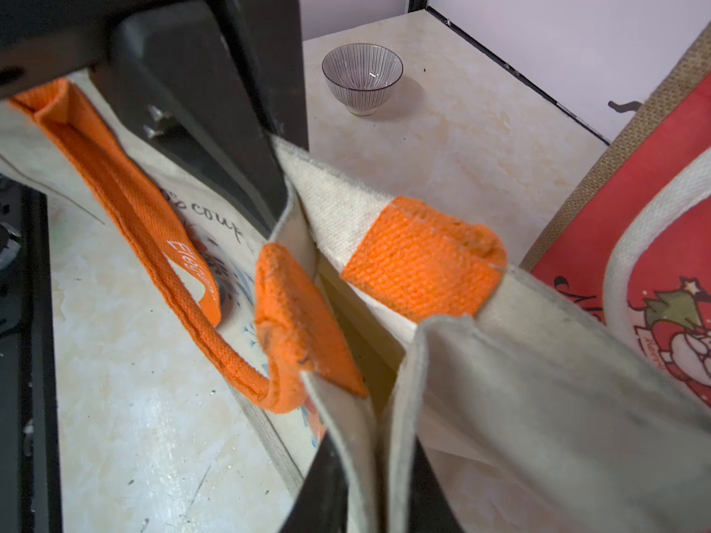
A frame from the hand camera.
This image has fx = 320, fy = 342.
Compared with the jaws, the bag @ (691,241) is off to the right.
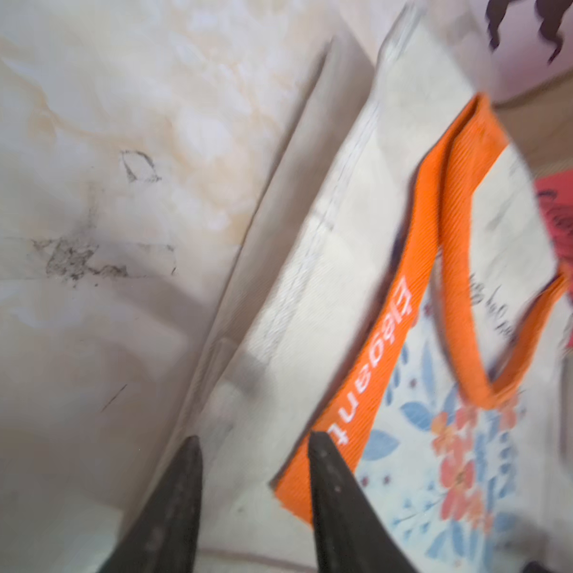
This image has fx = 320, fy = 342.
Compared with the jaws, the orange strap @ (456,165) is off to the right.
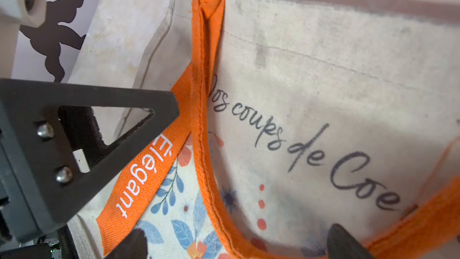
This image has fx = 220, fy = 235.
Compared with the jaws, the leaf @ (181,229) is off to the left.
